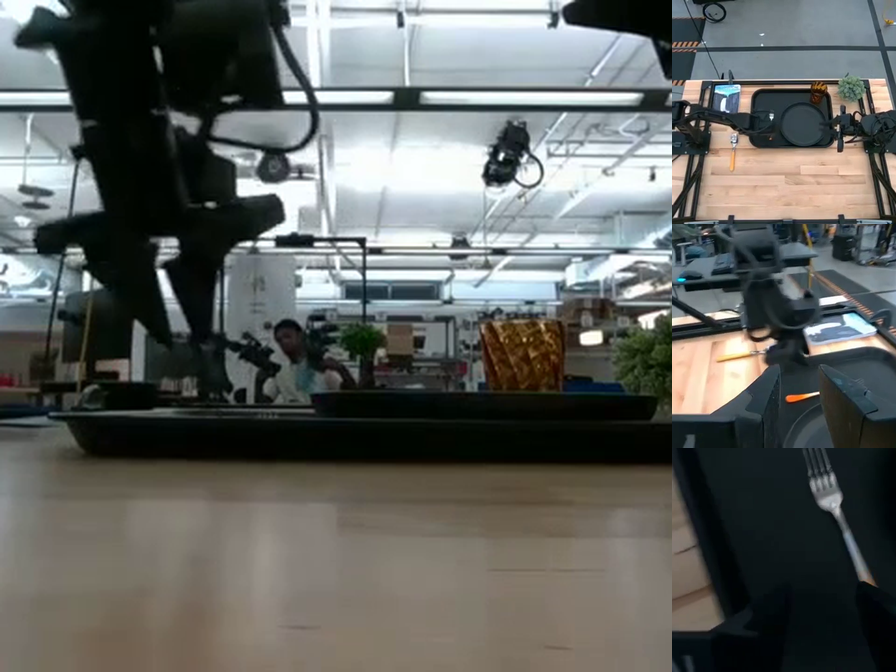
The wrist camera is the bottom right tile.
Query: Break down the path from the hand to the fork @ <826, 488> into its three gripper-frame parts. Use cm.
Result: right: 0.7 cm / up: 4.8 cm / forward: 9.8 cm
